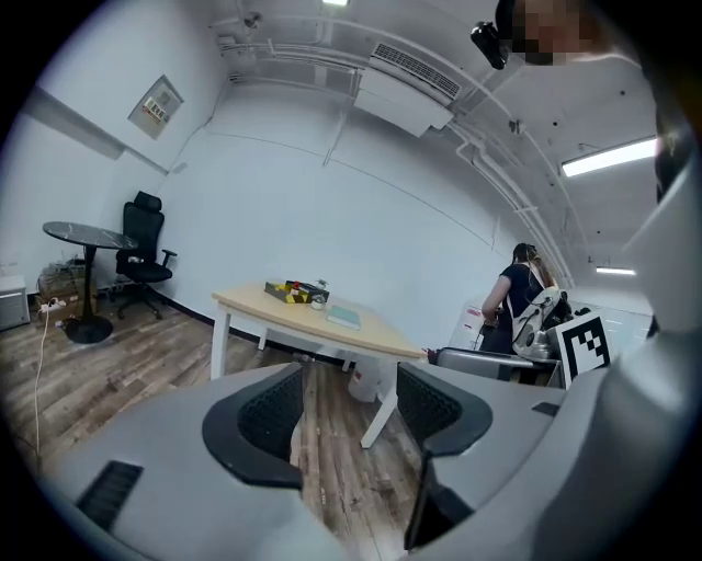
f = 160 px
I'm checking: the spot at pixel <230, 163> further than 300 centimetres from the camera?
no
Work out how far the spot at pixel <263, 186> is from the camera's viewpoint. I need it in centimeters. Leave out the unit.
148
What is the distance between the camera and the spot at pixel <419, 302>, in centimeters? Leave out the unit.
191
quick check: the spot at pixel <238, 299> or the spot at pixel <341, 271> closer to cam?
spot at pixel <238, 299>
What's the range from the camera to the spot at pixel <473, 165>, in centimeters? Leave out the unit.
151
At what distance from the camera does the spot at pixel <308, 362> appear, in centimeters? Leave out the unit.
166
